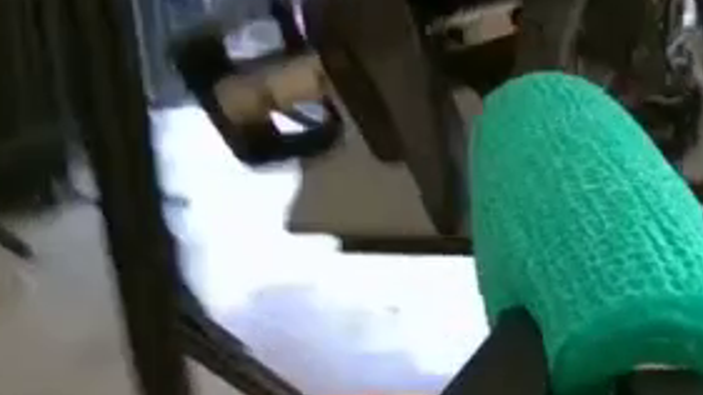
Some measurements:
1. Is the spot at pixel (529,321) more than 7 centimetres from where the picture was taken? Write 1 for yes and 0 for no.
1
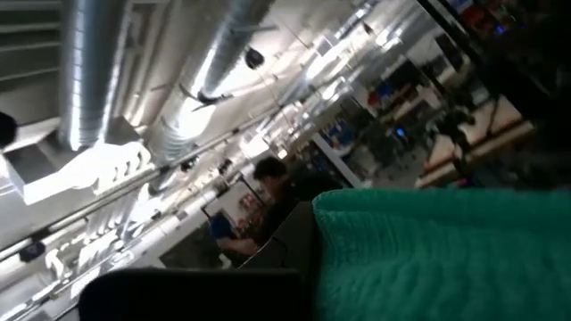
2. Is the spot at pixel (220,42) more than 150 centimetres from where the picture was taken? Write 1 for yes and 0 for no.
1
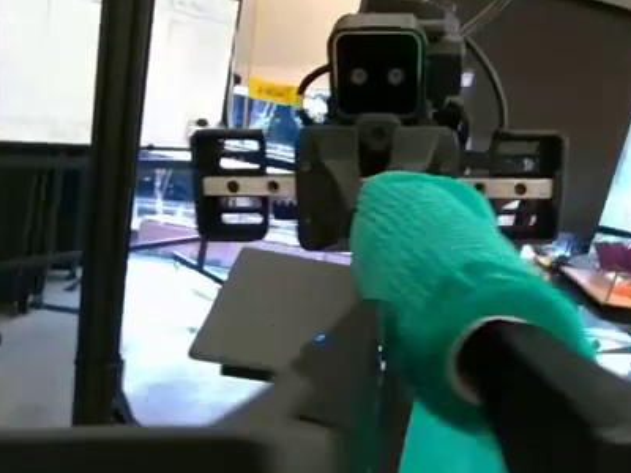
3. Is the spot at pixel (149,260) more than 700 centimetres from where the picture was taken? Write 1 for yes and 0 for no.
0
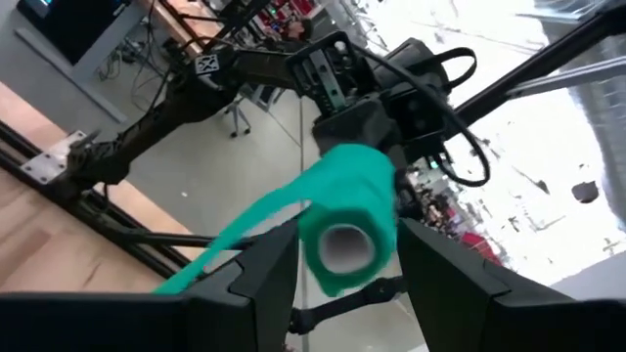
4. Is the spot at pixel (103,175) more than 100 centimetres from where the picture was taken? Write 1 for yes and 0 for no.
0
